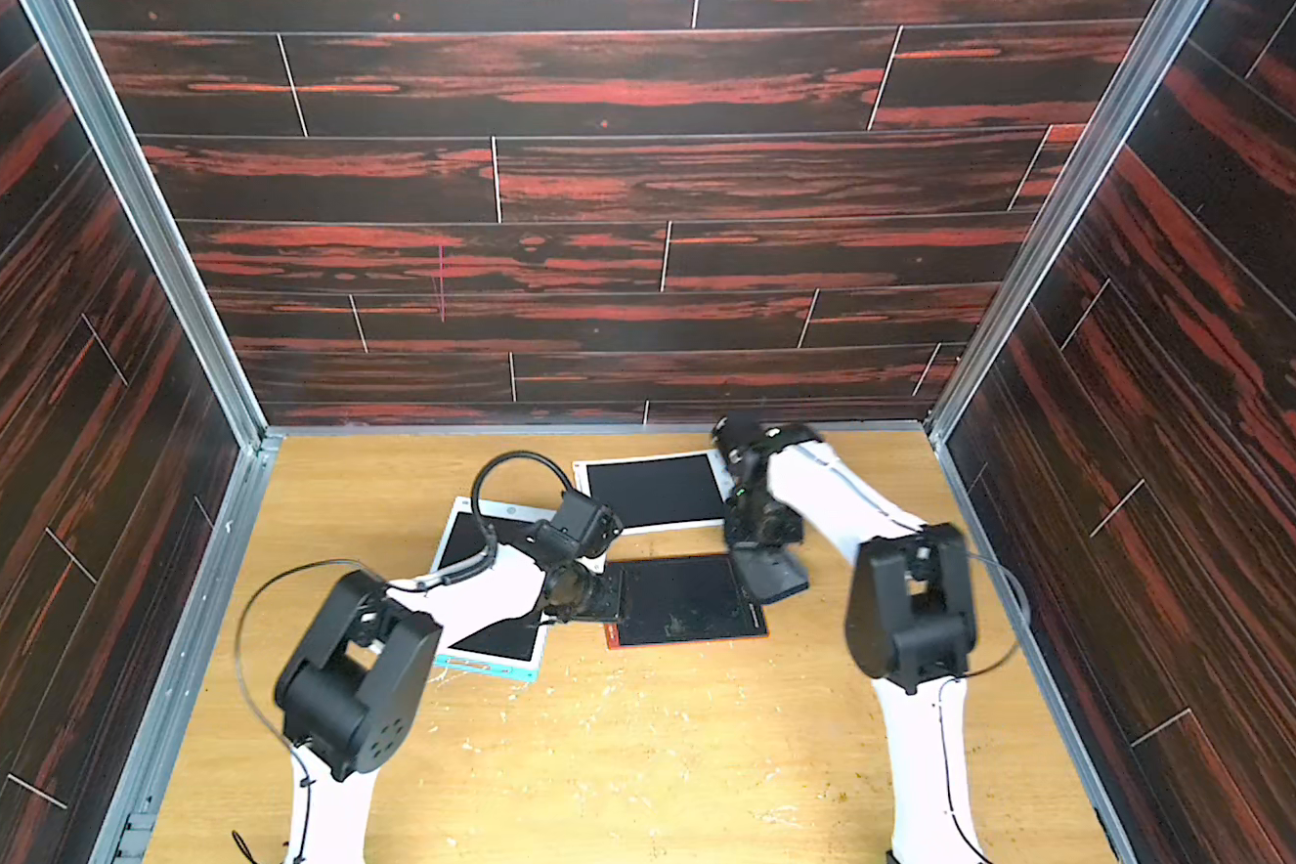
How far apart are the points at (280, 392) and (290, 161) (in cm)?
41.1
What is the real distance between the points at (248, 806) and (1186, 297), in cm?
118.9
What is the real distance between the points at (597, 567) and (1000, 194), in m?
0.718
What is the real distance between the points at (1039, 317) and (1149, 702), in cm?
52.6
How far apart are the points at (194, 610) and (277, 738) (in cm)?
61.5
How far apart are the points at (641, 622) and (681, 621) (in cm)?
5.5
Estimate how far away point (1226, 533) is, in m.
0.717
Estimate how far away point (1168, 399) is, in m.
0.784
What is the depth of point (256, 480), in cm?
119.1
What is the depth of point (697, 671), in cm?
95.0
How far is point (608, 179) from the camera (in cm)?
89.8
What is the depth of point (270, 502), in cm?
114.3
